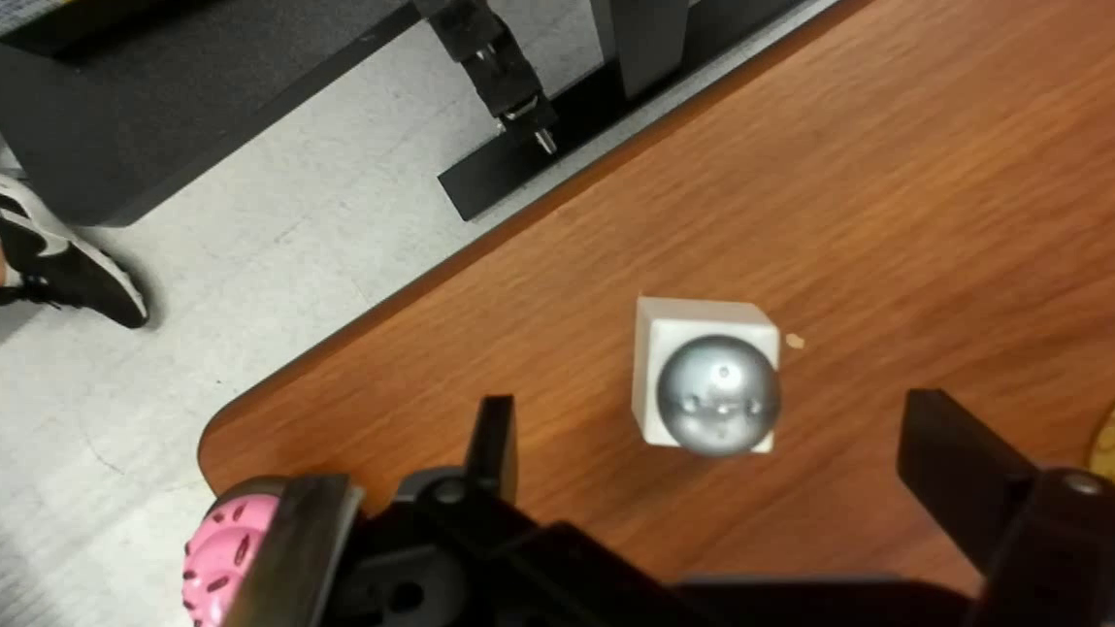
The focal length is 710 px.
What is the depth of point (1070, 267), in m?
0.210
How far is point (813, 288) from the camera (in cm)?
21.8
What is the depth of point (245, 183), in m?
1.005
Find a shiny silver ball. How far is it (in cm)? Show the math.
Pixel: (720, 403)
Edge pixels: (657, 396), (779, 396)
Size in the image = 779 - 657 = 122 px
Physical size ≈ 2.5 cm
Depth = focal length · physical size / size in the image = 710 · 2.5 / 122 = 14.5 cm
